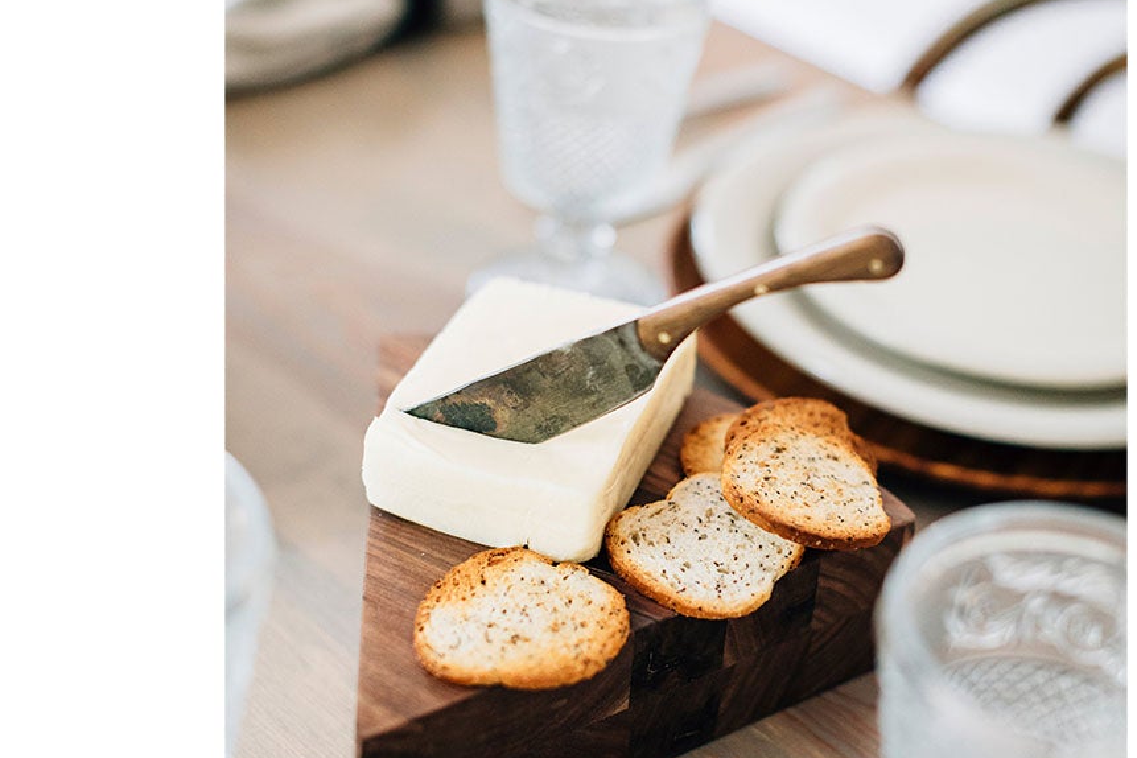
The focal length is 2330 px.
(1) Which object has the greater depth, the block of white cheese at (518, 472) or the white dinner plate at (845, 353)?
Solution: the white dinner plate
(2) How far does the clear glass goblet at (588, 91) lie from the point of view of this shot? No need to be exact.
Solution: approximately 86 centimeters
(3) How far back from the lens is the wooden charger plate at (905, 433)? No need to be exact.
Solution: approximately 83 centimeters
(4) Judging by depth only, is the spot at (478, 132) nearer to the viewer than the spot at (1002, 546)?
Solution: no
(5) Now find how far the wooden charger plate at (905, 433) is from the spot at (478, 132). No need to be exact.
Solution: approximately 29 centimeters
